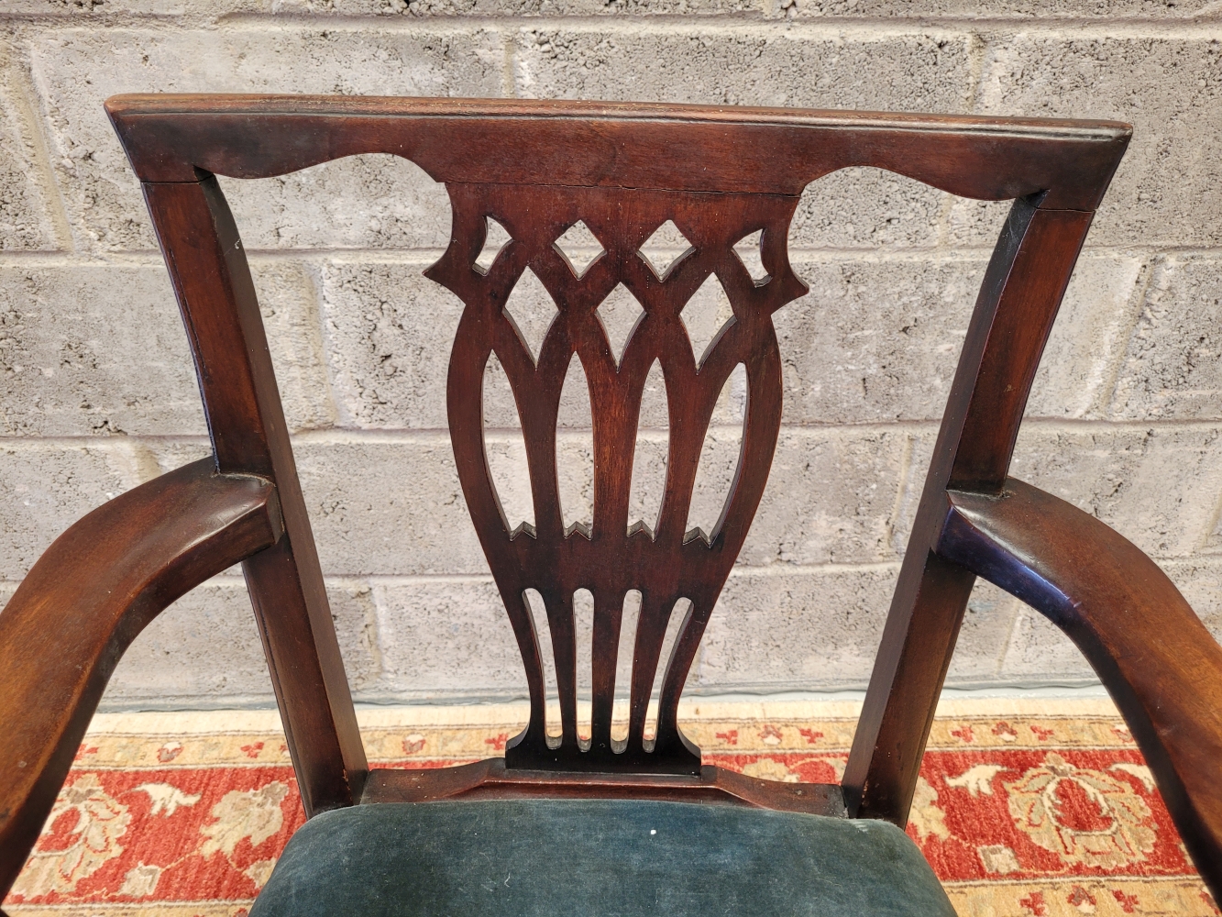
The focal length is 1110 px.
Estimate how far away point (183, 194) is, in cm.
57.8
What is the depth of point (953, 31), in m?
0.850
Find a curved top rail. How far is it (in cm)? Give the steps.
Location: (620, 146)
Opposite edges: (114, 124), (1118, 160)
Size in pixels = sqrt((1118 - 114)^2 + (160 - 124)^2) = 1005 px
Real size: about 52.2 cm
Distance = focal length * real size / size in pixels = 1110 * 52.2 / 1005 = 57.7 cm
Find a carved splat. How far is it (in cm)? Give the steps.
Location: (613, 376)
Opposite edges: (604, 767), (619, 190)
Size in pixels = sqrt((619 - 604)^2 + (767 - 190)^2) = 577 px
Real size: about 33.8 cm
Distance = focal length * real size / size in pixels = 1110 * 33.8 / 577 = 65.0 cm
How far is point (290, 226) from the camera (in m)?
0.913
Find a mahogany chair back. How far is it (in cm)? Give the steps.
Location: (621, 213)
Opposite edges: (203, 374), (1031, 367)
Size in pixels = sqrt((1031 - 203)^2 + (374 - 367)^2) = 828 px
Real size: about 45.9 cm
Distance = focal length * real size / size in pixels = 1110 * 45.9 / 828 = 61.5 cm
